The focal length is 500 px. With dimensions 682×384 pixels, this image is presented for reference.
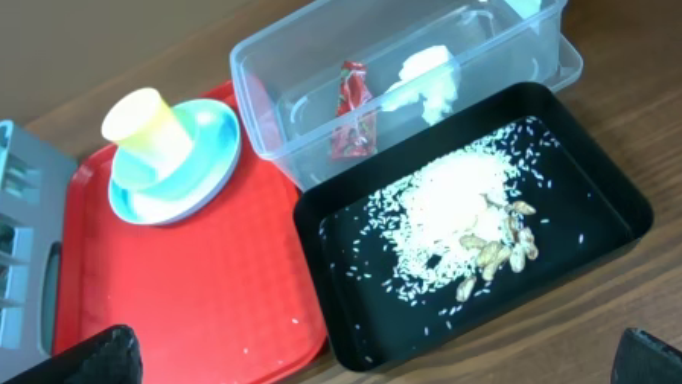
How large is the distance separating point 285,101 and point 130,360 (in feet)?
1.729

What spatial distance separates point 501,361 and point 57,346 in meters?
0.447

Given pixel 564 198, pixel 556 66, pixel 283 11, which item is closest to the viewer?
pixel 564 198

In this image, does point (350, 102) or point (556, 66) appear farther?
point (350, 102)

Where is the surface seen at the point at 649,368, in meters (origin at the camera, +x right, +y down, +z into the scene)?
(0.052, 0.030, 0.081)

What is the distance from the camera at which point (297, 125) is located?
588 millimetres

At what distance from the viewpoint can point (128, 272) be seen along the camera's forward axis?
572 millimetres

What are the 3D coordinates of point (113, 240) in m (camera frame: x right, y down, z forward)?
(-0.269, 0.056, 0.608)

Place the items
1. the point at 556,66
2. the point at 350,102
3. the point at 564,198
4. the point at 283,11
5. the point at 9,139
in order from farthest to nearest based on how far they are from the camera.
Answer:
the point at 283,11 → the point at 9,139 → the point at 350,102 → the point at 556,66 → the point at 564,198

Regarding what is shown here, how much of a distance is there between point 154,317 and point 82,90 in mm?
484

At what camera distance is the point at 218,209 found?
22.35 inches

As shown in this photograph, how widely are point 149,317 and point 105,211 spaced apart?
0.183 m

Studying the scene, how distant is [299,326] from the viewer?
45.4 cm

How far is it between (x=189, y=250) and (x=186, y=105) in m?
0.199

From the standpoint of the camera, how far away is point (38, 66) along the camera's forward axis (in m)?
0.782

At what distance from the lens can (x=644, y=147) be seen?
1.356ft

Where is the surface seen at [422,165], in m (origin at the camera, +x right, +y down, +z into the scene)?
(0.082, -0.027, 0.490)

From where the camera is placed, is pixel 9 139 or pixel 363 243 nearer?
pixel 363 243

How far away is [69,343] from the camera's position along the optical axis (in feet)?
1.779

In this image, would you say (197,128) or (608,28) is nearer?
(608,28)

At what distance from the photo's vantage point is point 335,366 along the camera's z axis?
426mm

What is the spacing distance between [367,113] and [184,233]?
268 millimetres

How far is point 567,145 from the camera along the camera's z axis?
0.434 meters
